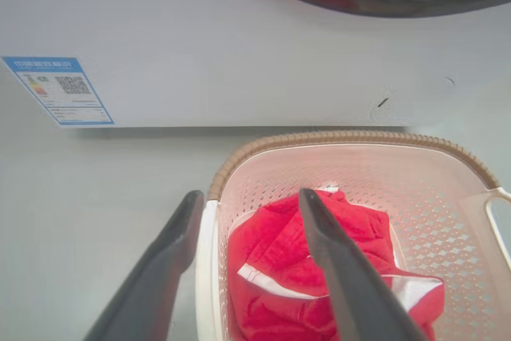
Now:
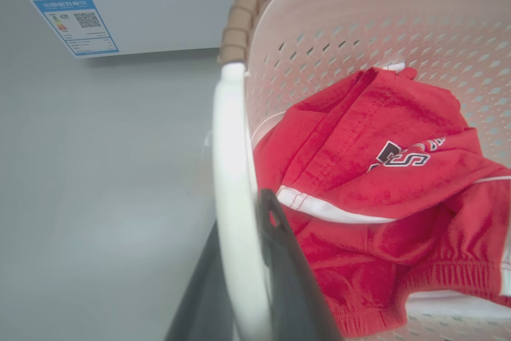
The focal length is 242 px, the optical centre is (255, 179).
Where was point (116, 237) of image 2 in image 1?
out of view
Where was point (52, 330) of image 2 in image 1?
out of view
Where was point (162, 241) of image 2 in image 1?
out of view
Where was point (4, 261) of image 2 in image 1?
out of view
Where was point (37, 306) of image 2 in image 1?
out of view
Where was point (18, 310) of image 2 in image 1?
out of view
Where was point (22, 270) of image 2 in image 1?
out of view
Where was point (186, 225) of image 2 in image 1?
out of view
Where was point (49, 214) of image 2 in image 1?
out of view
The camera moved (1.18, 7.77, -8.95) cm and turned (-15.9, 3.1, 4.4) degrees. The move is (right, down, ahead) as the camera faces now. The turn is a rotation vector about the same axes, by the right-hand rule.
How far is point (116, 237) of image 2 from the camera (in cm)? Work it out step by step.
Same point in image 1: out of view, so can't triangulate
Estimated depth ≈ 35.6 cm
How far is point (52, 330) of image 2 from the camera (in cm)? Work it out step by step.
Same point in image 1: out of view, so can't triangulate
Estimated depth ≈ 32.0 cm
